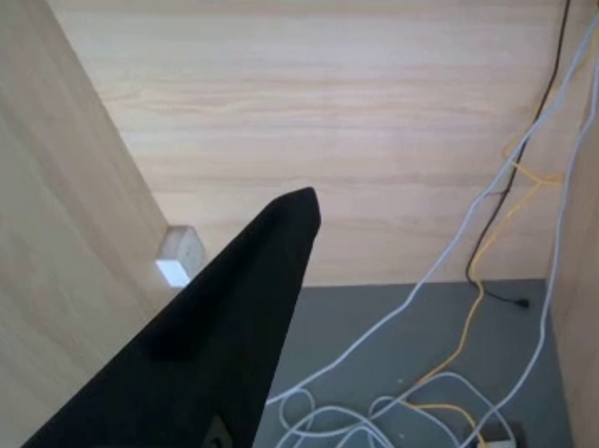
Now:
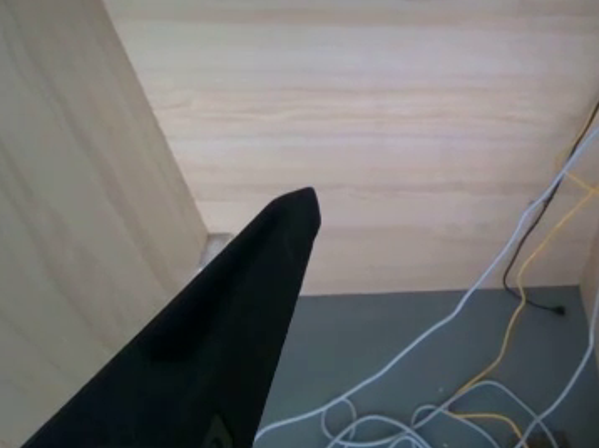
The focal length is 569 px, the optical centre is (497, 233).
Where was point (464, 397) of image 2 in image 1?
[422, 388]
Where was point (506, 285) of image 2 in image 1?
[469, 278]
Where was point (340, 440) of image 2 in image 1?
[297, 430]
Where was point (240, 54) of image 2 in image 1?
[184, 45]
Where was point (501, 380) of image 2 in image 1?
[460, 371]
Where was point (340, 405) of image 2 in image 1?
[298, 395]
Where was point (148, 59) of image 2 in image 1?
[93, 50]
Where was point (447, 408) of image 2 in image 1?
[405, 399]
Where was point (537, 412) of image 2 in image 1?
[494, 402]
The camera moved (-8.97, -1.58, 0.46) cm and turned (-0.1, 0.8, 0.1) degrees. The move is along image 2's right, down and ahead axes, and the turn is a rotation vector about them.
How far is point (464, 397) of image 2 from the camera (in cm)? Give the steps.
Match in image 1: (422, 388)
Lens distortion: small
Without the rotation = (422, 388) rotated by (0.1, -0.8, -0.1) degrees = (414, 387)
Shift in x = 414 - 464 = -50 px
Pixels from centre = 414 - 497 = -83 px
Depth = (focal length * move right - pixels from centre * move ahead) / shift = (569 * (-8.97) - (-83) * 0.46) / (-50) = (-5103.93 - (-38.18)) / (-50) = -5065.75 / (-50) = 101.3 cm
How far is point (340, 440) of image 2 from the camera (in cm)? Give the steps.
Match in image 1: (297, 430)
Lens distortion: small
Without the rotation = (297, 430) rotated by (0.1, -0.8, -0.1) degrees = (288, 430)
Shift in x = 288 - 340 = -52 px
Pixels from centre = 288 - 497 = -209 px
Depth = (focal length * move right - pixels from centre * move ahead) / shift = (569 * (-8.97) - (-209) * 0.46) / (-52) = (-5103.93 - (-96.14)) / (-52) = -5007.79 / (-52) = 96.3 cm
